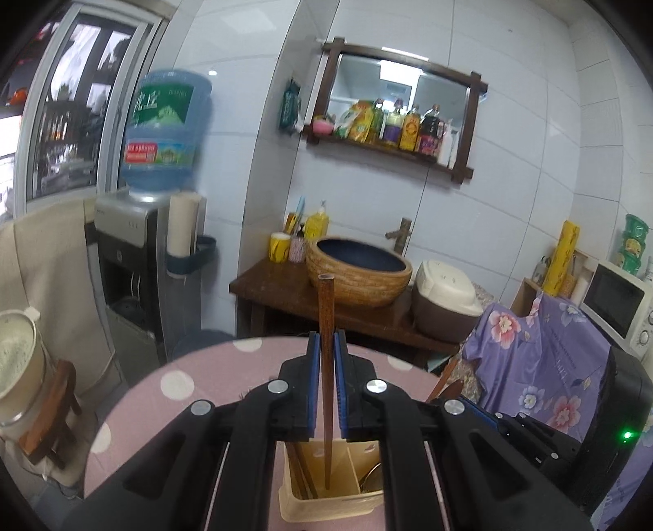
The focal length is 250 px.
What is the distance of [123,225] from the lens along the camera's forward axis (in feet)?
1.753

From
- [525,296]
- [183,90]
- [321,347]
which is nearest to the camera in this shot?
[321,347]

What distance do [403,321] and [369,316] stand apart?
123 mm

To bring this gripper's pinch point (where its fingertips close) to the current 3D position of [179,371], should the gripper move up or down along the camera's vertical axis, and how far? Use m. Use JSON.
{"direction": "down", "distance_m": 0.157}

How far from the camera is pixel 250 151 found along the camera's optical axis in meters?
0.698

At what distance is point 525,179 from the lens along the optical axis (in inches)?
34.37

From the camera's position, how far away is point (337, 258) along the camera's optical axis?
1.008m

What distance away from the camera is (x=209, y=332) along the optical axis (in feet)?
3.041

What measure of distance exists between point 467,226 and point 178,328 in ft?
4.288

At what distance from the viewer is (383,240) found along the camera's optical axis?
1.128 meters

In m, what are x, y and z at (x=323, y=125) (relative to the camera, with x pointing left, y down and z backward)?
(0.015, -0.620, -0.910)

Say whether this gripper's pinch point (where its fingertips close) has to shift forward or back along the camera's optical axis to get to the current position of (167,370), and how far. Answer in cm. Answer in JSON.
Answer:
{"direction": "forward", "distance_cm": 26.7}

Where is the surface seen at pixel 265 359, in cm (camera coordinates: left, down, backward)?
(13.6, 18.5, -51.5)

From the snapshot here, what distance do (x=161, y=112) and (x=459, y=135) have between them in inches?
44.77

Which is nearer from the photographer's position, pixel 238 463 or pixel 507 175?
pixel 238 463

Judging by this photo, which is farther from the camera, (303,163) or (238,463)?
(303,163)

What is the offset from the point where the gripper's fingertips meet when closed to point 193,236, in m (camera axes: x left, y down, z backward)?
(0.378, -0.143, -0.498)

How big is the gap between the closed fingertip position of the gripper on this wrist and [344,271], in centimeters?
61.8

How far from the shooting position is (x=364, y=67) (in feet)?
2.811

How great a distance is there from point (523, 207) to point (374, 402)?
133.0 cm

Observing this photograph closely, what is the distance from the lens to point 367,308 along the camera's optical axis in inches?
32.22

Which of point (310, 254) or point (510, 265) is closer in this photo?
point (310, 254)

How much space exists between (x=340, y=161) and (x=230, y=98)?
56.0 centimetres

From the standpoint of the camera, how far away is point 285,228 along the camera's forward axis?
1.127 meters

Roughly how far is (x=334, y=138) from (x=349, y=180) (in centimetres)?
20.5

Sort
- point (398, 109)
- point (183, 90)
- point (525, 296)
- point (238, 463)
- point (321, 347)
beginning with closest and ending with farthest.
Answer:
1. point (238, 463)
2. point (321, 347)
3. point (183, 90)
4. point (398, 109)
5. point (525, 296)

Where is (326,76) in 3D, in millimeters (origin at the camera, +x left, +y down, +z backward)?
(6, -903, -879)
